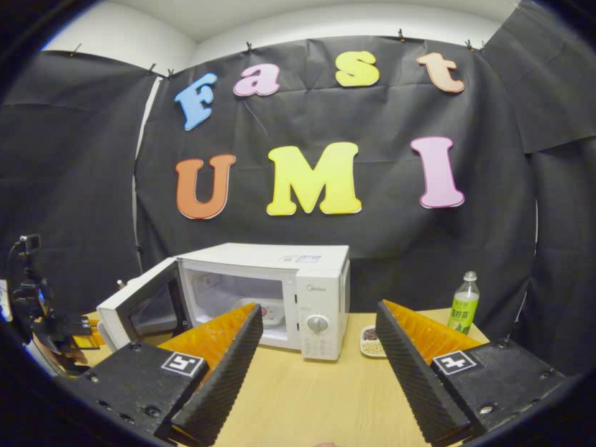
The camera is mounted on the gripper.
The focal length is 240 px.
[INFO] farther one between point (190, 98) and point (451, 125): point (190, 98)
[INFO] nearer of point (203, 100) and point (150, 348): point (150, 348)
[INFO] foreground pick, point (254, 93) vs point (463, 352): point (463, 352)
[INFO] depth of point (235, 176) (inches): 34.2
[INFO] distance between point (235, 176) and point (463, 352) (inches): 35.7
